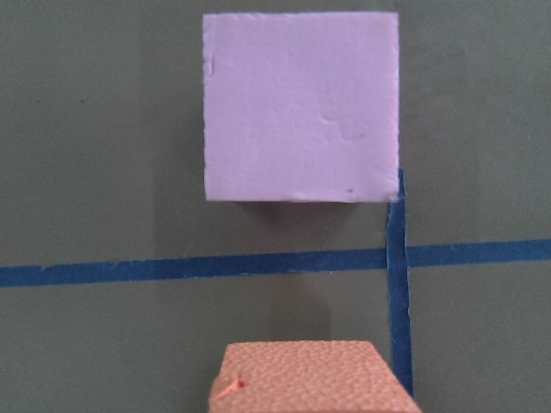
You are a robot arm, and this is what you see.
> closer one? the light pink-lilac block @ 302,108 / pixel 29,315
The light pink-lilac block @ 302,108
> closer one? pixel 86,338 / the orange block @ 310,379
The orange block @ 310,379
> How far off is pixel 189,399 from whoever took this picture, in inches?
7.5 inches
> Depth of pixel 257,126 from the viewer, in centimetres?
12.7 centimetres
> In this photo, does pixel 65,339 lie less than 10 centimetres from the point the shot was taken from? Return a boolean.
False
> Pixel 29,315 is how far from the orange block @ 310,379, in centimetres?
14.4 centimetres
